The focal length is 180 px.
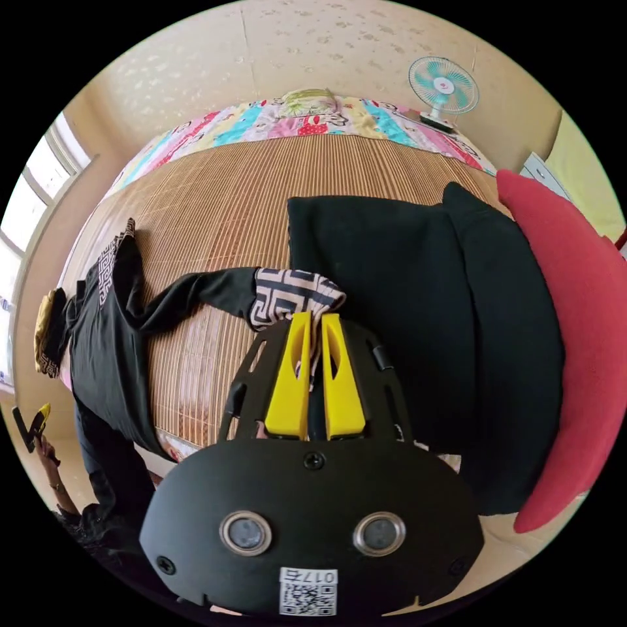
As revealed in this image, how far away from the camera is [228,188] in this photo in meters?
0.400

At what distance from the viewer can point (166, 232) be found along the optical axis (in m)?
0.366

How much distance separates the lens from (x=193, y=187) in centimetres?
41.1

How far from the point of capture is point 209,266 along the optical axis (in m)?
0.334

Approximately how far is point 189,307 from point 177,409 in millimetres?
195

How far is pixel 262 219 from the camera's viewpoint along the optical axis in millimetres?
360

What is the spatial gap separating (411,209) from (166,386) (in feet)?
1.742

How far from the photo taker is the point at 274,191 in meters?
0.385

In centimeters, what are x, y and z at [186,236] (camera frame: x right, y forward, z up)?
(-31.3, 36.0, 20.4)

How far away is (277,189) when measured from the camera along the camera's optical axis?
0.387 meters

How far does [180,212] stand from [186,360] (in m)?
0.415

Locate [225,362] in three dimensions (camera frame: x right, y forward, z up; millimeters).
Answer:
(-146, 279, -69)

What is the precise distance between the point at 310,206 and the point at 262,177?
30.5 cm

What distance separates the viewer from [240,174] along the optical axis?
0.416 m

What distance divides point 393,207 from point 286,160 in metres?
0.417

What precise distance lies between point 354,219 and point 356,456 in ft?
0.877

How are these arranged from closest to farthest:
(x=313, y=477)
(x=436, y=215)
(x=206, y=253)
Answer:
(x=313, y=477) → (x=436, y=215) → (x=206, y=253)

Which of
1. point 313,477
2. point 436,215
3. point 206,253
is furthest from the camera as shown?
point 206,253

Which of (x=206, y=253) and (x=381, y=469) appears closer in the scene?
(x=381, y=469)

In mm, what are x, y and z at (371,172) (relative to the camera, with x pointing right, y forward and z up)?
(162, 404, 414)

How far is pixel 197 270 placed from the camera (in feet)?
1.099

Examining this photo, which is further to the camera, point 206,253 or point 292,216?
point 206,253
